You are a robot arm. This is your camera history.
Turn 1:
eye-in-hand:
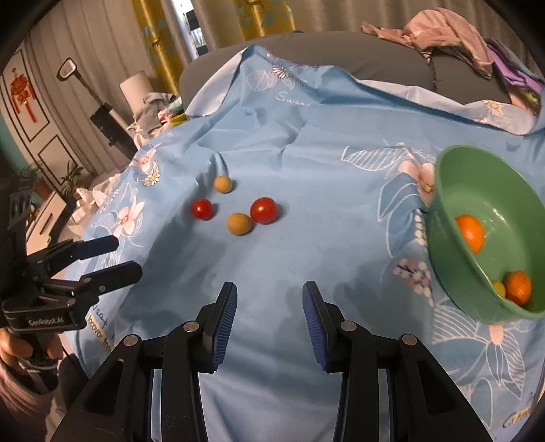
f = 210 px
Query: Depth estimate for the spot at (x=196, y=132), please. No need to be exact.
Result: 0.42m
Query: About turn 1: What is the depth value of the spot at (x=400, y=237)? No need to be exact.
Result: 0.18m
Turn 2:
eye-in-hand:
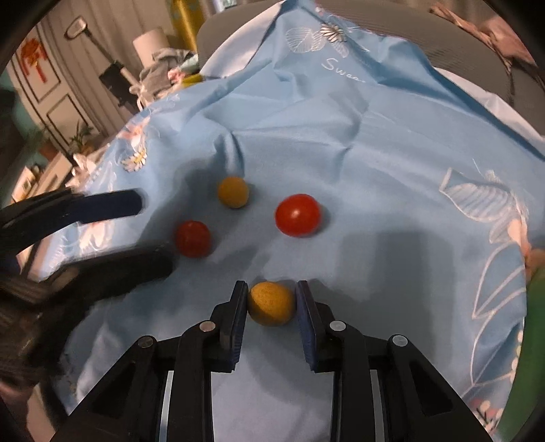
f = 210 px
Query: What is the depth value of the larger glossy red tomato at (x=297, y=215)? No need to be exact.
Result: 0.13m
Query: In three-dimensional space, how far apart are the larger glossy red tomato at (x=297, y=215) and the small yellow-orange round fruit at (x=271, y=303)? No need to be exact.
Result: 0.06m
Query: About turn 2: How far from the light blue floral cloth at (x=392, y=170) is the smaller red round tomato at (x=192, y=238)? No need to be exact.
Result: 0.16m
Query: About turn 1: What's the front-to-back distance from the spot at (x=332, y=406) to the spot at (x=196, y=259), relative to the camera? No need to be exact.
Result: 0.13m
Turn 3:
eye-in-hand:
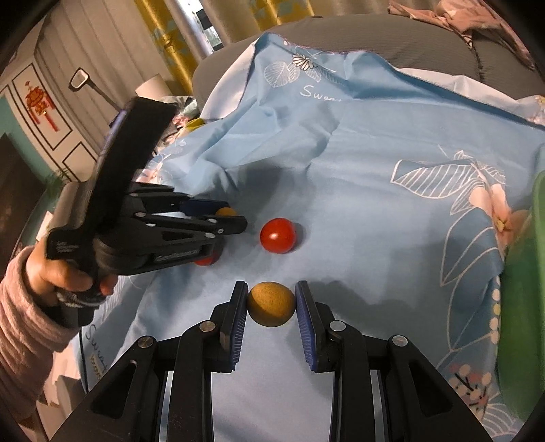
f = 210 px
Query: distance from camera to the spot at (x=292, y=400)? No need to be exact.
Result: 0.11m
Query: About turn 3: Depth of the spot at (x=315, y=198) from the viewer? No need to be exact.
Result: 0.20m
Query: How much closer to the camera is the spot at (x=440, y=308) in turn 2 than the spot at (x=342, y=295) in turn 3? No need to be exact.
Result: 0.05m
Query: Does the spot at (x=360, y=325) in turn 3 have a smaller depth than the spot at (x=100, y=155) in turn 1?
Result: yes
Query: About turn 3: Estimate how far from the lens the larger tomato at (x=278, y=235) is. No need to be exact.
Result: 0.17m
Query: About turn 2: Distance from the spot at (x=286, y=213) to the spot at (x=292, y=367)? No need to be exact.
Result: 0.10m
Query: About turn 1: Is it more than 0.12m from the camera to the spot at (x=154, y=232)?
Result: yes
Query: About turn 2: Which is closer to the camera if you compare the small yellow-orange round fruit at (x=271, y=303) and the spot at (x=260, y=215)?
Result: the small yellow-orange round fruit at (x=271, y=303)
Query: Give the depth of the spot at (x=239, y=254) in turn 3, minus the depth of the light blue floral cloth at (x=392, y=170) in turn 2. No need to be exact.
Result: 0.07m
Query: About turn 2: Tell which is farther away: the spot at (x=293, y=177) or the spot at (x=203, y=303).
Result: the spot at (x=293, y=177)
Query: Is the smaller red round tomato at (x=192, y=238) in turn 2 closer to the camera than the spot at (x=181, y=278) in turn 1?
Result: yes
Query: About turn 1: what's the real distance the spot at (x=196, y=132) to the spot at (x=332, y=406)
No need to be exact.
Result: 0.52m
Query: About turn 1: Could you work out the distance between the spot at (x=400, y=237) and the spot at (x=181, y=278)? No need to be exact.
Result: 0.24m
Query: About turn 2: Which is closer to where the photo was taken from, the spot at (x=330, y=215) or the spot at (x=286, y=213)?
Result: the spot at (x=286, y=213)
